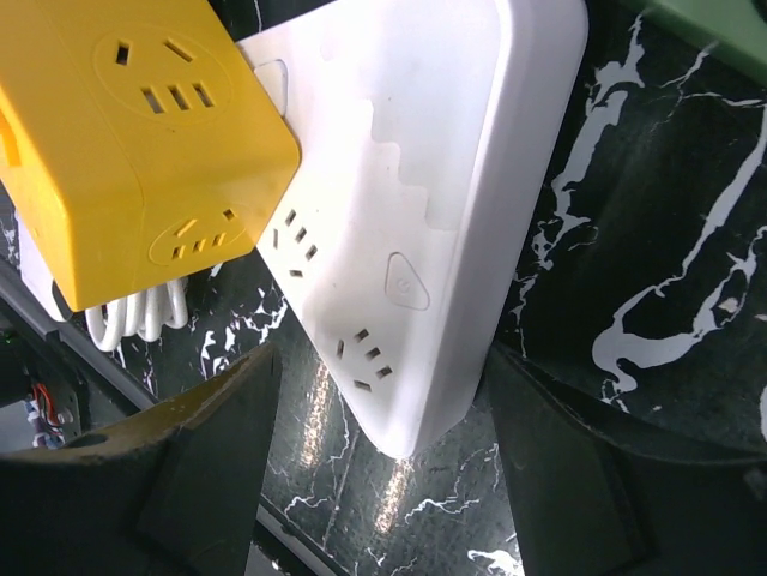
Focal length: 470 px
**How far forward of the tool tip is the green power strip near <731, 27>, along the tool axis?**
~2.4 cm

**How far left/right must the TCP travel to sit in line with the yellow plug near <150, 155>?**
5.7 cm left

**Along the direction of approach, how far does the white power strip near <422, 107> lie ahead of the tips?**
~1.9 cm

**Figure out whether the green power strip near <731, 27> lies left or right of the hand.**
Right

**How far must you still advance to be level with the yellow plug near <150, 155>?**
~1.9 cm

